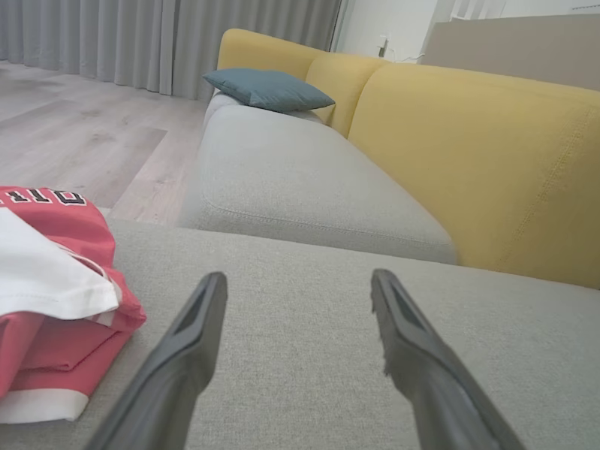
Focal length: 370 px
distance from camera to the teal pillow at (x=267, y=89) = 168.5 centimetres
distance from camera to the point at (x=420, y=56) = 184.0 centimetres
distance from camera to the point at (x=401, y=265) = 49.8 centimetres
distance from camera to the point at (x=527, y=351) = 36.3 centimetres
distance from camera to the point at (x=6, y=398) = 18.7 centimetres
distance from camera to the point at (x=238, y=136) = 102.6 centimetres
